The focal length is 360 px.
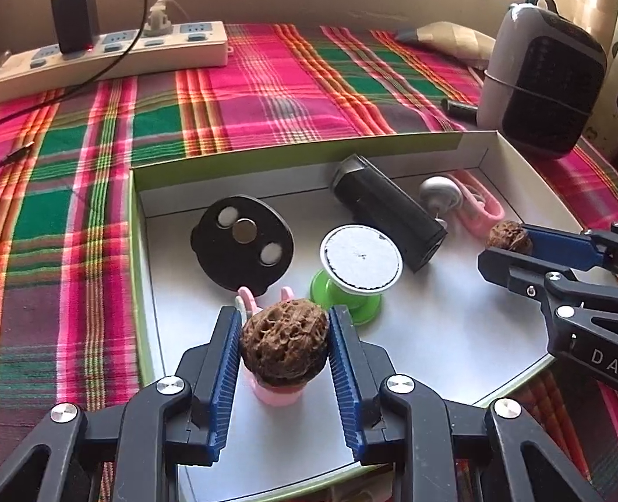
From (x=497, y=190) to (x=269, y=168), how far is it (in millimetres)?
169

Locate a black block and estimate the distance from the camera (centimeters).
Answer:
[391,214], 17.0 centimeters

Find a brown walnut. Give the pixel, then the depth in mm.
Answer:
(284,340), 104 mm

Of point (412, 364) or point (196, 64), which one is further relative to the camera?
point (196, 64)

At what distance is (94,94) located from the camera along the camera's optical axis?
0.824 feet

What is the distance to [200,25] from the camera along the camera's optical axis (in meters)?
0.308

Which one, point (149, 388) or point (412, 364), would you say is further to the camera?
point (412, 364)

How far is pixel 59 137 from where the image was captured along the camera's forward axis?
21.0 centimetres

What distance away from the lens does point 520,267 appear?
152 millimetres

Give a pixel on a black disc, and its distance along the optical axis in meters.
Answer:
(242, 246), 0.154 meters

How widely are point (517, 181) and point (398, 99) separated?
14.0 centimetres

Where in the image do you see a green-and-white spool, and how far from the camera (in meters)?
(359,269), 0.138 meters

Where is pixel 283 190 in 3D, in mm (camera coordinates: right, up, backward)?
(-14, 33, -195)

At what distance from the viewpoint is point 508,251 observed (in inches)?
6.29

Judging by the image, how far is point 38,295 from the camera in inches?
5.45

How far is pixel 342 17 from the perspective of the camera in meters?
0.468

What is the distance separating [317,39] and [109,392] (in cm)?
41.6

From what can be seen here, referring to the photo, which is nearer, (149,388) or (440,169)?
(149,388)

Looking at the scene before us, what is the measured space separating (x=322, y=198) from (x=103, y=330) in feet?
0.440

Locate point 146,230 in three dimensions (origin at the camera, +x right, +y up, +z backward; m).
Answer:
(-0.083, 0.009, -0.170)

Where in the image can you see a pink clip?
[277,392]

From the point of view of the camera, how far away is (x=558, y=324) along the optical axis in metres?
0.105

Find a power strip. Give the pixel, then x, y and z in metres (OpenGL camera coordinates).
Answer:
(108, 59), at (-0.180, 0.172, -0.254)
